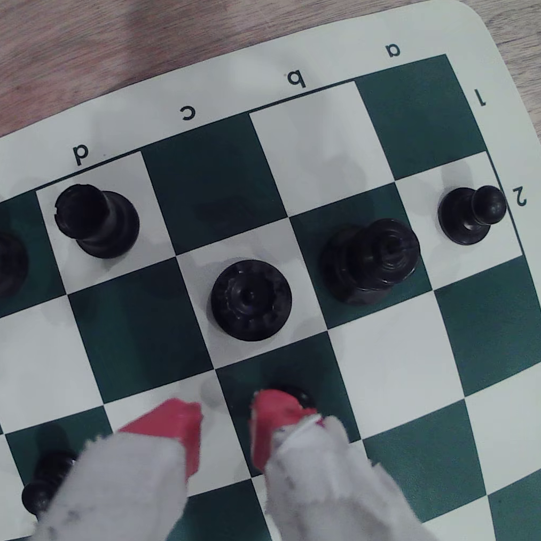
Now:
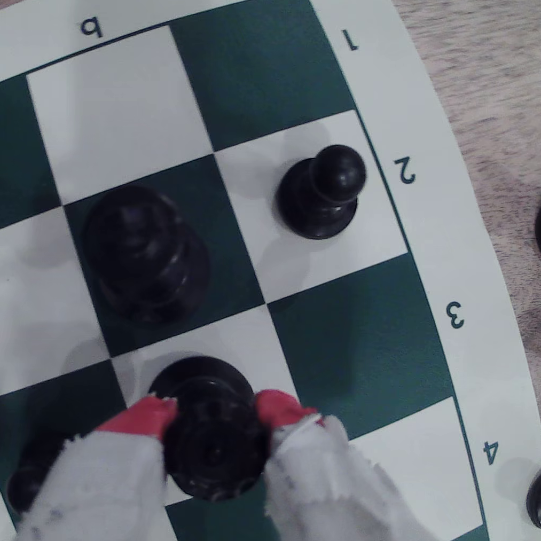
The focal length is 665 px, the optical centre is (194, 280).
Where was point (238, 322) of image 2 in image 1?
[415, 303]
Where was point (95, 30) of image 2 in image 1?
[299, 81]
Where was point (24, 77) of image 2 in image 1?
[248, 115]
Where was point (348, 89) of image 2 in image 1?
[481, 136]
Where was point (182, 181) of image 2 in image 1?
[374, 201]
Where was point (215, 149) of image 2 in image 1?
[395, 178]
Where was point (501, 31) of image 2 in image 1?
out of view
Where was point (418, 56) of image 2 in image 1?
[527, 110]
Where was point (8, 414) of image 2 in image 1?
[245, 375]
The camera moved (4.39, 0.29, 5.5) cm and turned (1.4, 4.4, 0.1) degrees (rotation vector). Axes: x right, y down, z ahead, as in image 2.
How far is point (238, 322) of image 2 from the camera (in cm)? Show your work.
Same point in image 1: (415, 303)
Lens distortion: too large to triangulate
Depth ≈ 14.9 cm
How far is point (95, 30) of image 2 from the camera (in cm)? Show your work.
Same point in image 1: (299, 81)
Lens distortion: too large to triangulate
Depth ≈ 15.5 cm
